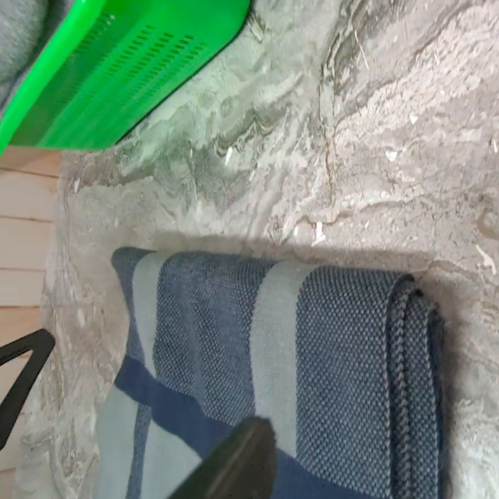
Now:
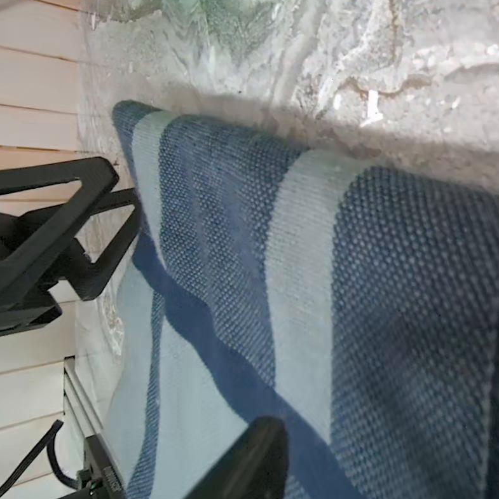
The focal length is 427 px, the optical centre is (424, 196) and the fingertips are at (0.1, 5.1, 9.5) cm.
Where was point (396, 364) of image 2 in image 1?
[337, 377]
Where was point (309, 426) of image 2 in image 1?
[282, 445]
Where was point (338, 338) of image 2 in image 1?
[301, 375]
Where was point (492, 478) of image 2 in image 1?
[394, 418]
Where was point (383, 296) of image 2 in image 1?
[327, 336]
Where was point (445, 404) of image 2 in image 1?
[366, 385]
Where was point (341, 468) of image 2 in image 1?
[304, 468]
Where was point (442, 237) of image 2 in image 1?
[357, 294]
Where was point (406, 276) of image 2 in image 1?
[339, 320]
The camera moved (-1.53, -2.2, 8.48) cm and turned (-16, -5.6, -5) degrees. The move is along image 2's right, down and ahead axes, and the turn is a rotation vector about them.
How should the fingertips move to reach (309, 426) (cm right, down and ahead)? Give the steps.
Same point in image 1: (282, 445)
Lens distortion: small
Without the rotation = (282, 445) rotated by (16, 5.6, 5) degrees = (326, 291)
Shift in y = 291 - 426 = -135 px
Pixels from centre = 291 - 196 = 95 px
Depth = (focal length · move down - pixels from centre · move ahead) / shift = (427 · (-2.2) - 95 · 8.48) / (-135) = (-939.4 - 805.6) / (-135) = -1745 / (-135) = 12.9 cm
Right of the camera ≈ -3.5 cm
Down from the camera ≈ 6.5 cm
Offset = (right, down, depth) - fingertips = (-3.5, 6.5, 12.9) - (0.1, 5.1, 9.5) = (-3.6, 1.4, 3.4) cm
Would closing now pinch that exact spot? no
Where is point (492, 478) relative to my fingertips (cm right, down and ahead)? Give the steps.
Same point in image 1: (394, 418)
Lens distortion: small
Without the rotation = (394, 418) rotated by (16, 5.6, 5) degrees = (424, 281)
Shift in y = 281 - 478 = -197 px
Pixels from centre = 281 - 196 = 85 px
Depth = (focal length · move down - pixels from centre · move ahead) / shift = (427 · (-2.2) - 85 · 8.48) / (-197) = (-939.4 - 720.8) / (-197) = -1660.2 / (-197) = 8.4 cm
Right of the camera ≈ 1.4 cm
Down from the camera ≈ 5.2 cm
Offset = (right, down, depth) - fingertips = (1.4, 5.2, 8.4) - (0.1, 5.1, 9.5) = (1.3, 0.1, -1.1) cm
Would closing now pinch that exact spot? yes
